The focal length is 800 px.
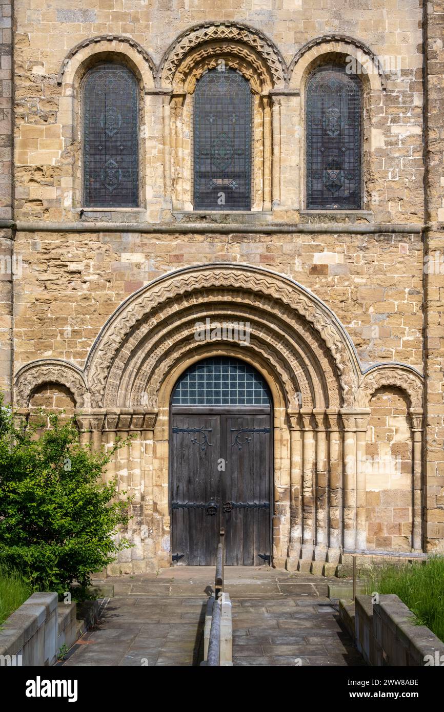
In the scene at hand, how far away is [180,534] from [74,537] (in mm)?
3933

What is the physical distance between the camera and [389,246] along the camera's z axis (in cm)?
1204

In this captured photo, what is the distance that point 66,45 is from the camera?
12133 millimetres

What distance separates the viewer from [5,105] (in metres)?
11.8

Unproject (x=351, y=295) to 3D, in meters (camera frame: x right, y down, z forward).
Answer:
(1.95, -0.91, 12.02)

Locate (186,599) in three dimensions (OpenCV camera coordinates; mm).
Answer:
(-473, 3279, 10766)

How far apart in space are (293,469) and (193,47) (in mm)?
6642

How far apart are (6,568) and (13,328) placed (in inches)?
177

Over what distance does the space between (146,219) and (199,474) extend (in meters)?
4.06

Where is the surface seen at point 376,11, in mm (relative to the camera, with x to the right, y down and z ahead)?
(2348, -5246, 12133)

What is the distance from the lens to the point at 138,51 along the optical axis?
12117 millimetres

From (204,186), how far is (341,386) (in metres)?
3.80

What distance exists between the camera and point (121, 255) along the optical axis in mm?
12008

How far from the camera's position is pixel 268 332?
12398 mm

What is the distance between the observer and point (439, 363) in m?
11.8

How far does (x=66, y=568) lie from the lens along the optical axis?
8.88 meters

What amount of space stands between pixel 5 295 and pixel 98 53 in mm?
3974

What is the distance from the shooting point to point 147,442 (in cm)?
1243
